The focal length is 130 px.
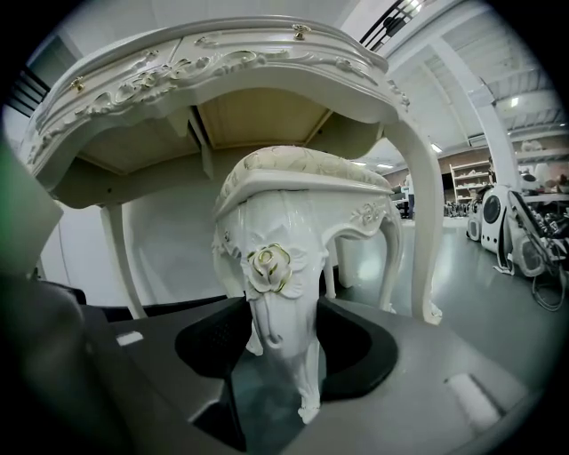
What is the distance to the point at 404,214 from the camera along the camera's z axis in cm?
375.0

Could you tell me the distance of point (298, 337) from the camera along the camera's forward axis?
0.075 m

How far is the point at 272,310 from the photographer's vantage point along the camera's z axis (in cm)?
7.3

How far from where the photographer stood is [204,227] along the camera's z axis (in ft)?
1.428

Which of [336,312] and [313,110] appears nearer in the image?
[336,312]

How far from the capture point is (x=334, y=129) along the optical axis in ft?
1.180

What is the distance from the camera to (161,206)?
0.376 meters

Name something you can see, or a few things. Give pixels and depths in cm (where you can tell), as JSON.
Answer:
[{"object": "white carved stool", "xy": [298, 192], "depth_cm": 9.2}, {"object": "ornate white table", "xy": [222, 63]}, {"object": "curved table leg", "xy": [421, 239]}]

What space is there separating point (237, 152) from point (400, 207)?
561.0cm

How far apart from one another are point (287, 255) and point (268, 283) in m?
0.020

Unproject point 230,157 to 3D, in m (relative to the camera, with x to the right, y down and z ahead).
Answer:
(-0.171, -0.240, 0.396)

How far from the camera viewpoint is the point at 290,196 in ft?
0.292

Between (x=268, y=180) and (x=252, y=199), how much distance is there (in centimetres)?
1.9

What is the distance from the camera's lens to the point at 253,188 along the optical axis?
0.085 metres

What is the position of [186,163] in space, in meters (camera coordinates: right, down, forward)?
(-0.316, -0.218, 0.360)

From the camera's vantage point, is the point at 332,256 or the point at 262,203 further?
the point at 332,256

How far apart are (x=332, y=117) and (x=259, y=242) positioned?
47.0 centimetres
